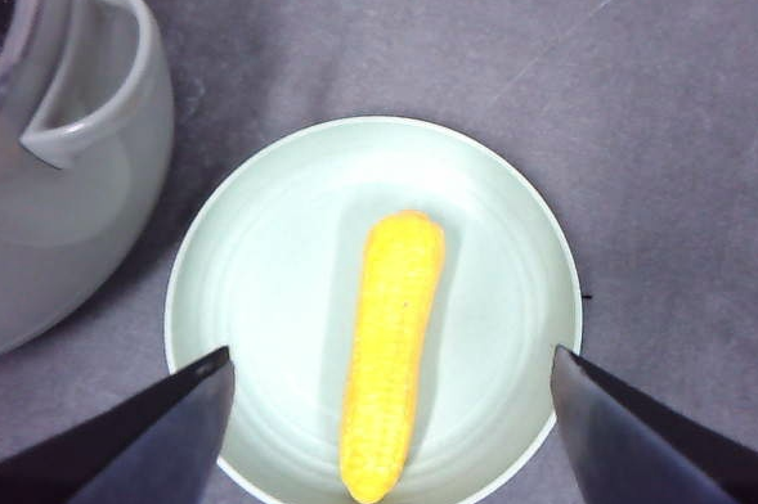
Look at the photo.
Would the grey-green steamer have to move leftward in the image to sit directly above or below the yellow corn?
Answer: no
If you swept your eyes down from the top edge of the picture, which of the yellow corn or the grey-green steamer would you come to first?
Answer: the grey-green steamer
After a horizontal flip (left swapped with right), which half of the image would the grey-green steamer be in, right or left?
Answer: right
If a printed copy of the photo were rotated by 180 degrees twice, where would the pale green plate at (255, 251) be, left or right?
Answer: left
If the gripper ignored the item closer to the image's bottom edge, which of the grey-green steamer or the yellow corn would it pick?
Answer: the grey-green steamer
